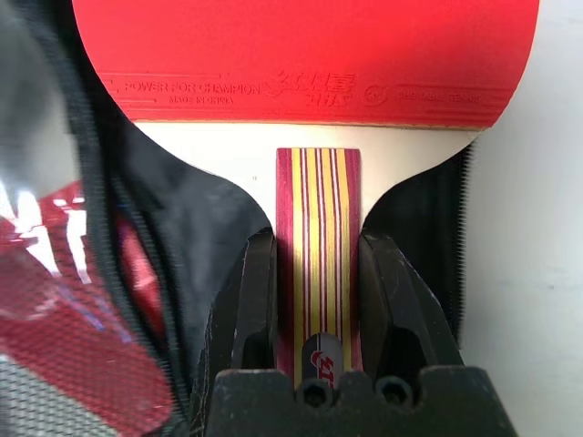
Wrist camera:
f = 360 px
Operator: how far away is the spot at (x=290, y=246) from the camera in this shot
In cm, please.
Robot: The camera is 11.2 centimetres from the spot at (x=290, y=246).
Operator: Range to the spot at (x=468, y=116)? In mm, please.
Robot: That's 111 millimetres.
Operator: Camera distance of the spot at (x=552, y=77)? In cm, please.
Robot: 13.5 centimetres.
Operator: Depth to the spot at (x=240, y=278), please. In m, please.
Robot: 0.094 metres.
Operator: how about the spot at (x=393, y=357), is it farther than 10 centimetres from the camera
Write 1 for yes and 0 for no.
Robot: 0
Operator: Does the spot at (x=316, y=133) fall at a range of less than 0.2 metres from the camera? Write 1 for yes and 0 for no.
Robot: 1
